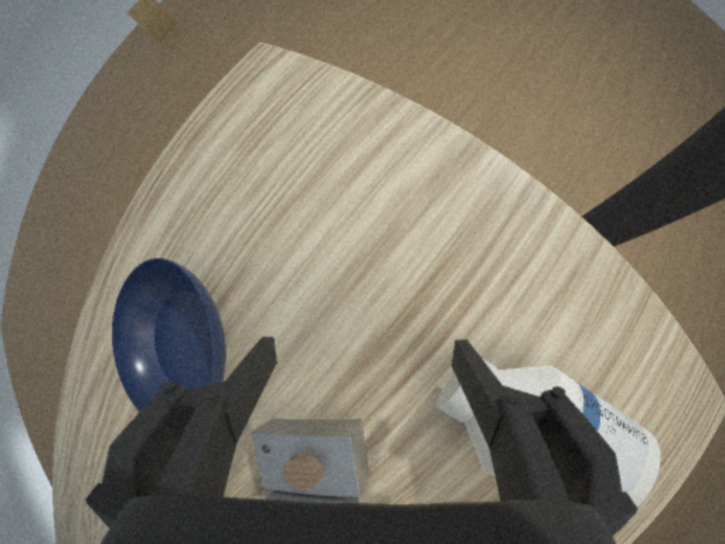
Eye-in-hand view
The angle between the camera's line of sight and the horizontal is 76°.
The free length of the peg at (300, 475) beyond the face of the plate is 8 millimetres.
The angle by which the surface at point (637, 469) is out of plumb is 70°.
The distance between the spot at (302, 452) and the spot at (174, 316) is 136 millimetres.
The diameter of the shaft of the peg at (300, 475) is 20 millimetres.
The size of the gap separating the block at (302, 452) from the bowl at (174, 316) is 28 millimetres.
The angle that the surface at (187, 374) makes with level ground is 0°.
